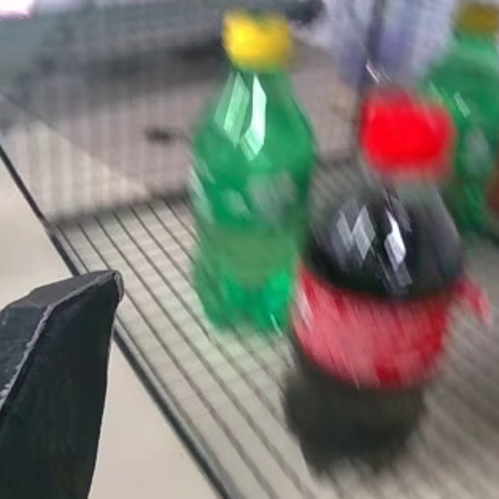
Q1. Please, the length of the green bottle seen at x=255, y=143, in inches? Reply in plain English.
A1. Lengthwise, the green bottle seen at x=255, y=143 comes in at around 6.2 in.

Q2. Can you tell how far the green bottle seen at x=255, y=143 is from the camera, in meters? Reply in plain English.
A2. From the lens, the green bottle seen at x=255, y=143 is about 0.287 m away.

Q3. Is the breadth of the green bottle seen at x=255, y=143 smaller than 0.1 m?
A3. yes

